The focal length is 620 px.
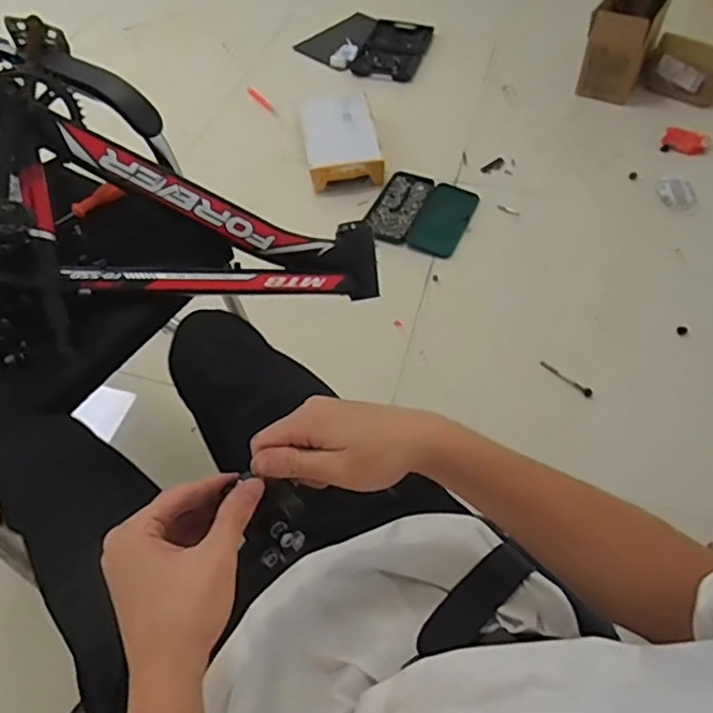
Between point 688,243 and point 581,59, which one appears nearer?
point 688,243

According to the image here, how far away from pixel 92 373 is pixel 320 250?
1.178 feet

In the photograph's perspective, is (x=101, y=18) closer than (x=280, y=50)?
No

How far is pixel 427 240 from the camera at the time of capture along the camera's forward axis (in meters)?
1.49

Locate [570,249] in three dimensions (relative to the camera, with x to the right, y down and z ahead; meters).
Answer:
(0.502, -0.257, 1.467)

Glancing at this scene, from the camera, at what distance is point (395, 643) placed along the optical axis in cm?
41.7

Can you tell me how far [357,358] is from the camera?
1.33 metres

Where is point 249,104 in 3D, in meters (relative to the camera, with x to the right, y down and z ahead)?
(-0.335, -0.788, 1.852)

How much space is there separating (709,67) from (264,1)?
5.063 ft

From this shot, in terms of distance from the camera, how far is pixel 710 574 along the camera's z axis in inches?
16.18

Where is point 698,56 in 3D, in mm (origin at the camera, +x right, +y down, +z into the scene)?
(871, -770, 1564)

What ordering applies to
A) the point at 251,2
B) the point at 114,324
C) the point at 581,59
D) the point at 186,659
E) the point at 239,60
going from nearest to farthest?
the point at 186,659, the point at 114,324, the point at 581,59, the point at 239,60, the point at 251,2

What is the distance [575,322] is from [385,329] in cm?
40.8

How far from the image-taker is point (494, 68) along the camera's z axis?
188.7 cm

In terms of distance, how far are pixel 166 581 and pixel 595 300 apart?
124.1 centimetres

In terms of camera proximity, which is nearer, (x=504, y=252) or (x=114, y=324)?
(x=114, y=324)

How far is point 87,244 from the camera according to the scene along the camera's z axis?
2.964 ft

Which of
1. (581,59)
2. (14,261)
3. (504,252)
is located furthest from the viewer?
(581,59)

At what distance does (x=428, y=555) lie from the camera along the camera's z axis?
50.3 centimetres

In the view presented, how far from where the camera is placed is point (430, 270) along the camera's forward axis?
1445mm

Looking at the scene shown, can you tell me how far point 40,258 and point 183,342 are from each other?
0.792ft

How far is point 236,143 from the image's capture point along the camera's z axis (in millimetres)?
1773
